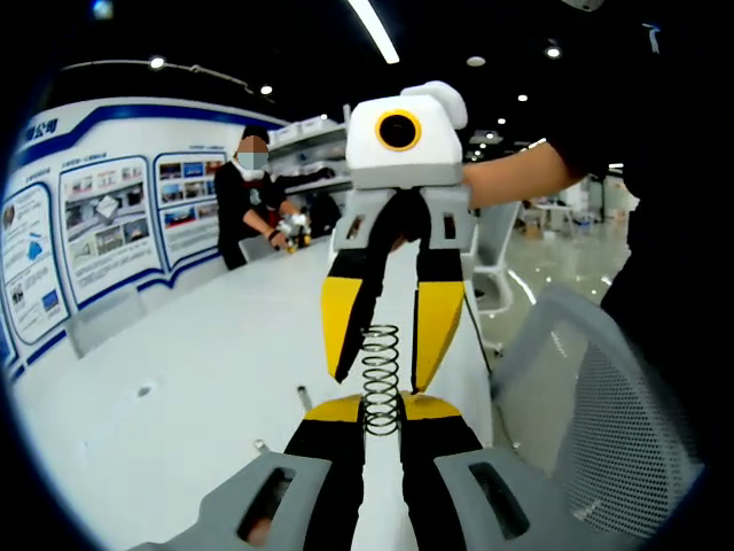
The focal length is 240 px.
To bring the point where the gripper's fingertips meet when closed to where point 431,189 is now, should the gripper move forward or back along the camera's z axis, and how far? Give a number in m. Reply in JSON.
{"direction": "forward", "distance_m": 0.037}

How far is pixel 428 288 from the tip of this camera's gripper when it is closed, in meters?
0.060

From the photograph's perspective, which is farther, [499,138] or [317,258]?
[499,138]

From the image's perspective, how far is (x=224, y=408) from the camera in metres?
0.288

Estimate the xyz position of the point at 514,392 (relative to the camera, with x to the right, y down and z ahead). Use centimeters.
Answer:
(18.5, 14.5, 25.7)

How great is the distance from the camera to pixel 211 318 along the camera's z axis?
24.22 inches

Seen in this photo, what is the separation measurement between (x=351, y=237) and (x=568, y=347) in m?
0.252

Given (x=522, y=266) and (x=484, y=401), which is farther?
(x=522, y=266)

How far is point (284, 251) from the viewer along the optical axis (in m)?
1.474

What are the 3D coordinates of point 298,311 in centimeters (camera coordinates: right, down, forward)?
(-19.2, 7.8, 60.7)

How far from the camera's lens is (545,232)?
4218 mm

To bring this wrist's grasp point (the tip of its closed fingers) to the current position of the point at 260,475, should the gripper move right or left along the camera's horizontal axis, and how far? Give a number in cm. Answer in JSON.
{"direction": "left", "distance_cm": 3.4}

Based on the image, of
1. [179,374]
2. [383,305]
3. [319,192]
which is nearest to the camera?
[179,374]

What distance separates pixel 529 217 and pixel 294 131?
4523mm

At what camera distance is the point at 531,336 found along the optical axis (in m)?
0.257

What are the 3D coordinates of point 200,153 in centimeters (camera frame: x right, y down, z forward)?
(-176.2, -130.6, 175.5)

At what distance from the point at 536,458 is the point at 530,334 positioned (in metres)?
0.158

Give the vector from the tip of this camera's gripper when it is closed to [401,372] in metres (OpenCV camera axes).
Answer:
(0.041, 0.081, 0.239)

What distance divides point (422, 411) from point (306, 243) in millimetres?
1527

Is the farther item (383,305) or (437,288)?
(383,305)

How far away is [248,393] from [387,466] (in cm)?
24.9

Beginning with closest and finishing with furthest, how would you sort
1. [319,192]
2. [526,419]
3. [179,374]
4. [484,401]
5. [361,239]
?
[361,239] → [526,419] → [484,401] → [179,374] → [319,192]

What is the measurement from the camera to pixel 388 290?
67.4 centimetres

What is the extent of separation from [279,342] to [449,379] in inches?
13.42

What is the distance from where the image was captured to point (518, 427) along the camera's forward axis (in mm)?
217

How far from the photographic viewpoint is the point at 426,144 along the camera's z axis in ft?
0.419

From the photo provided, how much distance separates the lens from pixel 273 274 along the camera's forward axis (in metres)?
0.984
